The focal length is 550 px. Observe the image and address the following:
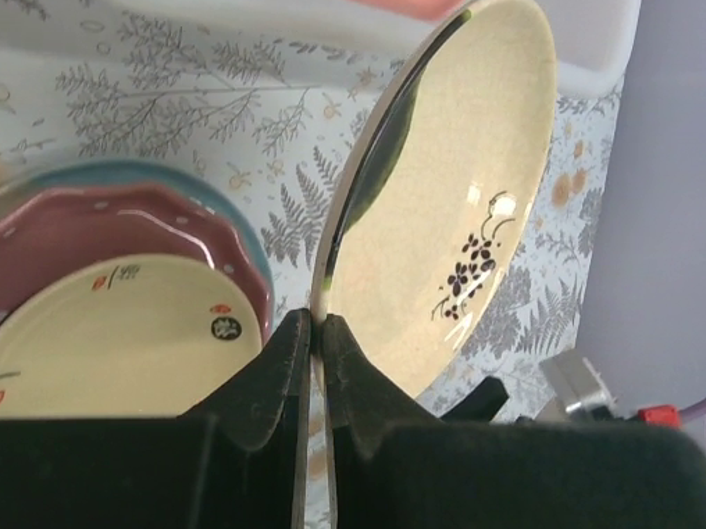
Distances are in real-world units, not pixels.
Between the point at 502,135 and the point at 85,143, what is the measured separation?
0.208m

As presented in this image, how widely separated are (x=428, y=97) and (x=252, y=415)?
0.421ft

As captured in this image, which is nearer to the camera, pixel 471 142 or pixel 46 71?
pixel 471 142

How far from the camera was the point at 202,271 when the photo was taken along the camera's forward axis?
0.884ft

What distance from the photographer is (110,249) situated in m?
0.276

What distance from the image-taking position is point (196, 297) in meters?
0.280

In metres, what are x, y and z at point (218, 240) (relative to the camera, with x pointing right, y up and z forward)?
(-0.077, 0.014, 0.309)

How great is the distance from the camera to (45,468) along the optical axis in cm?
3.1

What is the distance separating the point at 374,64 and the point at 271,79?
0.304ft

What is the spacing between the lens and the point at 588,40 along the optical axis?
1.270 ft

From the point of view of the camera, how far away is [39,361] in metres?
0.239

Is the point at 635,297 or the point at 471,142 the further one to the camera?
the point at 635,297

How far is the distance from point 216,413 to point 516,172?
187 millimetres

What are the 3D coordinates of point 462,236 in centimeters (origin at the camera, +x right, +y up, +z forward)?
(4.6, 1.2, 23.3)

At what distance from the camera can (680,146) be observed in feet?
2.242

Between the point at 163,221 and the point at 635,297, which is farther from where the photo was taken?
the point at 635,297

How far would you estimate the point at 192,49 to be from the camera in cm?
30.4

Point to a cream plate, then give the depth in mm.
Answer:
[459, 197], 221 mm
